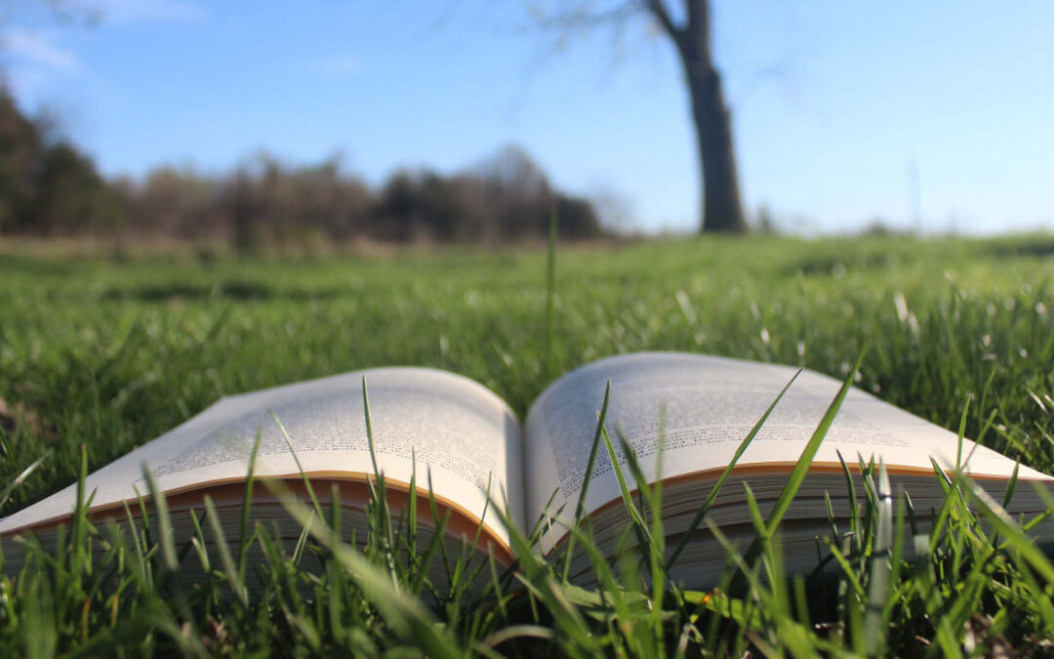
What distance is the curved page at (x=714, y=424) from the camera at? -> 0.199 metres
